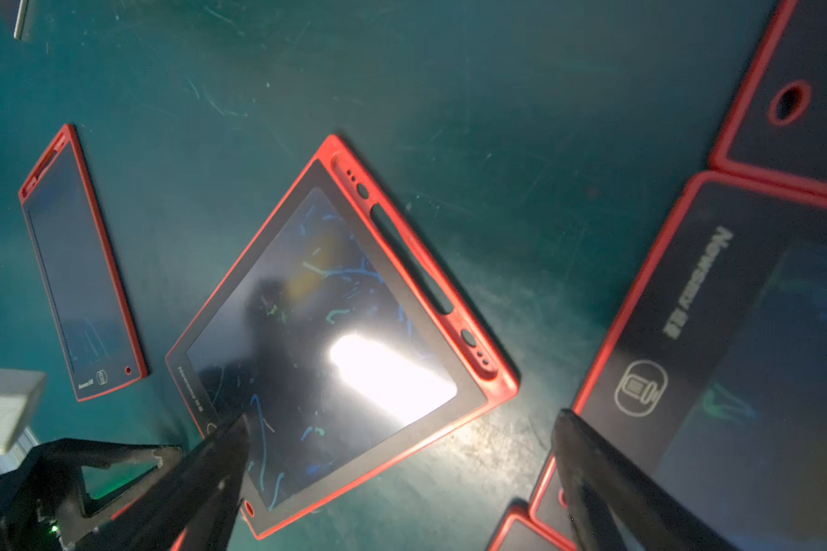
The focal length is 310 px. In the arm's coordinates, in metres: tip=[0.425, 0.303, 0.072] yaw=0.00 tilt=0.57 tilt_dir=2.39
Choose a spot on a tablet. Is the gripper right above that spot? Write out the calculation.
Tablet: pixel (324, 343)
Going straight down, the gripper lands at: (455, 367)
Offset right in the picture ≈ -0.076 m
Offset up in the picture ≈ -0.001 m
Picture right, in the arm's axes = (cos(yaw), sin(yaw)) = (cos(0.00), sin(0.00)) = (1.000, 0.000)
Picture up, in the arm's axes = (-sin(yaw), cos(yaw)) = (0.000, 1.000)
Move = offset right × picture right + offset up × picture up = -0.076 × (1.000, 0.000) + (-0.001) × (0.000, 1.000) = (-0.076, -0.001) m
Goal = tip + move = (0.425, 0.303) + (-0.076, -0.001) = (0.349, 0.302) m
Distance to move = √((-0.076)² + (-0.001)²) = 0.076 m
Lined up (within 0.02 m)? 0.076 ≥ 0.02, so no
